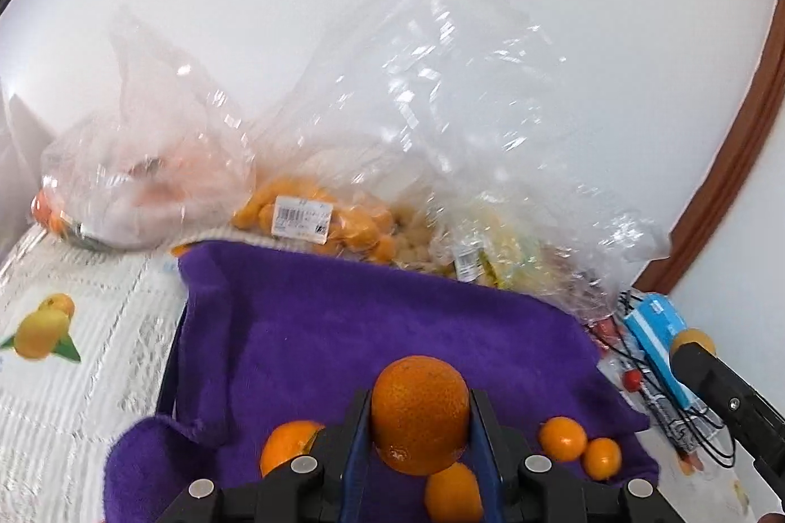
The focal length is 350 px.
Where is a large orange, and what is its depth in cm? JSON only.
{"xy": [420, 398], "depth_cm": 10.2}
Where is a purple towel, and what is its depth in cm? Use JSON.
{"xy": [282, 335], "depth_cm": 22.5}
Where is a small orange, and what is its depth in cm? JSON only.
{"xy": [289, 439], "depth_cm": 13.9}
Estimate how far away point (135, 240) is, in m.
0.21
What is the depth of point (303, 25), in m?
0.25
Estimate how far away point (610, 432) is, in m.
0.25
